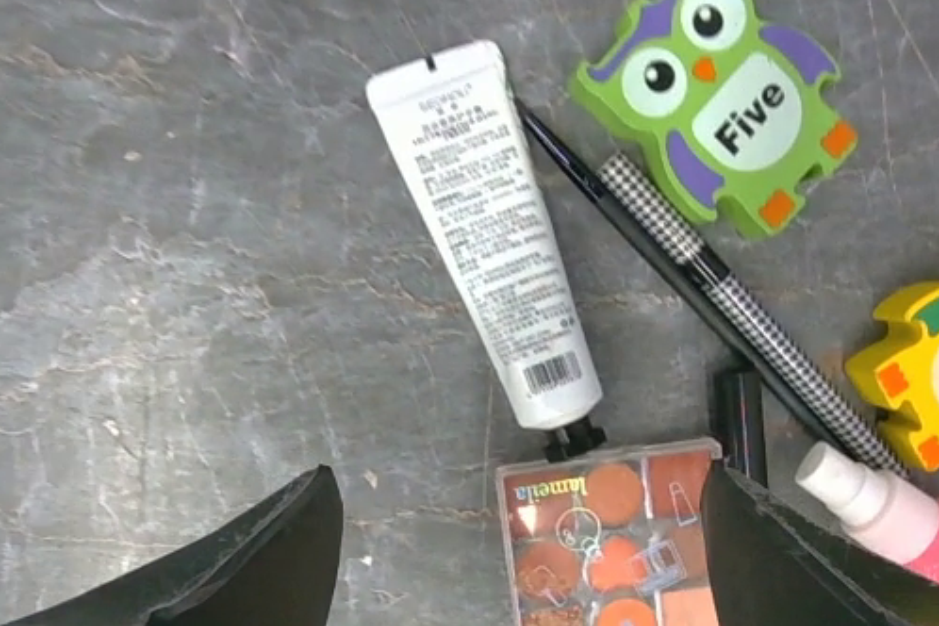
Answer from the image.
The white tube located at [442, 98] — how far ahead of the fingertips along the approach axis in mm? Digits only.
Answer:
119
Is the white tube located at [442, 98] left or right of the gripper, and by how much in mm? Digits only. Use signs: + is left.
Answer:
22
